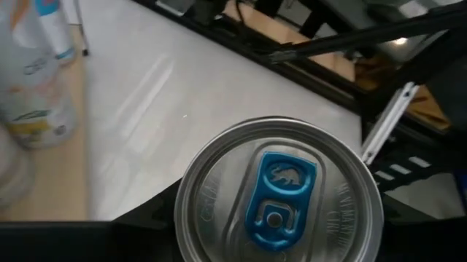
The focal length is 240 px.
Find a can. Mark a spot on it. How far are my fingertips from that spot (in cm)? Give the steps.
Where the fingertips would meet: at (257, 174), depth ≈ 11.0 cm
Can: at (278, 202), depth ≈ 6.9 cm
Ahead = object depth − fingertip depth = 6.9 − 11.0 = -4.1 cm
Right of the fingertips ≈ 0.2 cm
Down from the fingertips ≈ 0.1 cm
Total distance = √(ahead² + right² + down²) = √((-4.1)² + 0.2² + 0.1²) = 4.1 cm
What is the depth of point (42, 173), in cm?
20.4
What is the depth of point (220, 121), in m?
0.354
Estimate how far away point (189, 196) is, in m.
0.072
